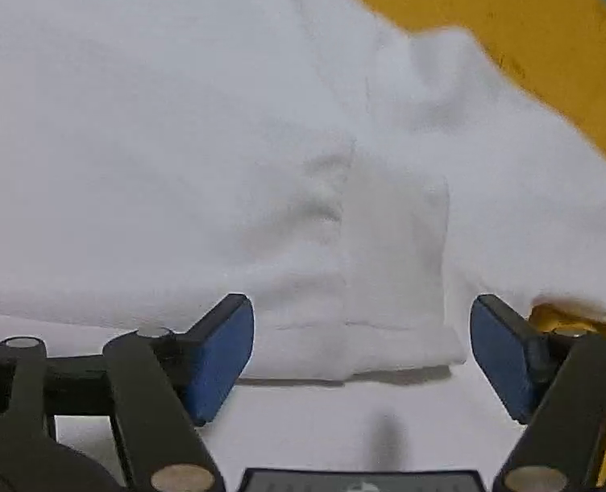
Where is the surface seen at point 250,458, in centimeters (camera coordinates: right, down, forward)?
(-1.5, 5.8, 15.7)

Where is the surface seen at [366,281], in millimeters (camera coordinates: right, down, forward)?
(21, 12, 205)

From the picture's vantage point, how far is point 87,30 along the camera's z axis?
0.204 metres

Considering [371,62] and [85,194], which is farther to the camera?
[371,62]

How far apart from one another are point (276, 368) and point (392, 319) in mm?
48

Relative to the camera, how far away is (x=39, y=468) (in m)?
0.064

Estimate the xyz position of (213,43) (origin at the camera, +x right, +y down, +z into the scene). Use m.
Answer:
(-0.038, -0.081, 0.236)

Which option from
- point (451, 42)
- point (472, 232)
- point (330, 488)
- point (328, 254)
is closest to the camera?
point (330, 488)

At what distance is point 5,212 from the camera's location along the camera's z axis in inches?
6.07

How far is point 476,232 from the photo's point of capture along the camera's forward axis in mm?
252

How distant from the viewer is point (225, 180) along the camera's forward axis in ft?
0.656

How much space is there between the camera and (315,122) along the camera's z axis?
0.238 m

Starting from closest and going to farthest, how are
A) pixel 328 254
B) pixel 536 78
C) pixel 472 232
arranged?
1. pixel 328 254
2. pixel 472 232
3. pixel 536 78

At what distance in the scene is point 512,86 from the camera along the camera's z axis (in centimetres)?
33.9

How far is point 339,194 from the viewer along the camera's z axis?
0.221 metres

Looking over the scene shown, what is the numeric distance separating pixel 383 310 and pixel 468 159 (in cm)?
11.4

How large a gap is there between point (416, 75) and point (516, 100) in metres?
0.078

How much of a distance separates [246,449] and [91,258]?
0.219ft

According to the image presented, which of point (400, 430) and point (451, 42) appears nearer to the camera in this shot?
point (400, 430)

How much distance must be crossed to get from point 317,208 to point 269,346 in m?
0.058

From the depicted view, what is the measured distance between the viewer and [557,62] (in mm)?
460

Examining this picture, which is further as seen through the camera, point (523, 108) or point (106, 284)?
point (523, 108)

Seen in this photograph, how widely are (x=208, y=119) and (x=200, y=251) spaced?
0.181 feet
